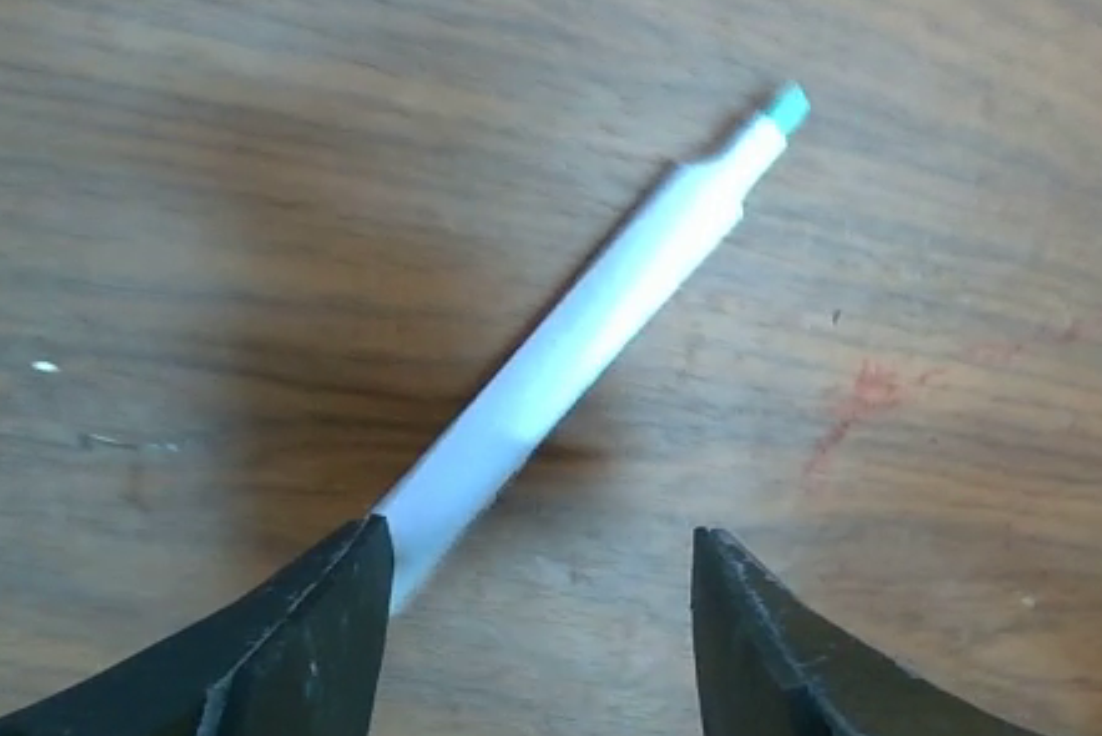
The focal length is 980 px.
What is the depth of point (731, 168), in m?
0.160
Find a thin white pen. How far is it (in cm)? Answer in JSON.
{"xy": [679, 228], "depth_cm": 15.9}
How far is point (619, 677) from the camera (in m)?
0.184
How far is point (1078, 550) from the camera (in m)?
0.202
